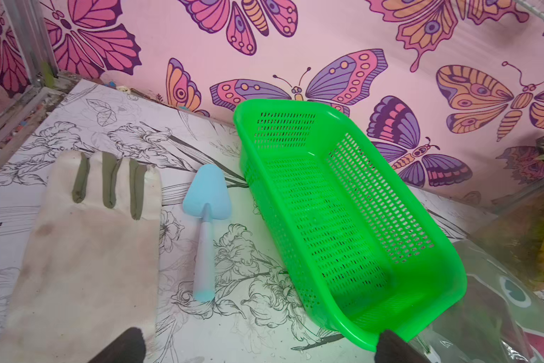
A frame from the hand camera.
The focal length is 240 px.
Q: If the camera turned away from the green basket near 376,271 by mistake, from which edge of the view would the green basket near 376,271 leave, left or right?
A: right
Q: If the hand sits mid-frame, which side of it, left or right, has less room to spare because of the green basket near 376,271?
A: right
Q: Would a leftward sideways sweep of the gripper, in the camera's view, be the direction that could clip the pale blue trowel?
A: yes
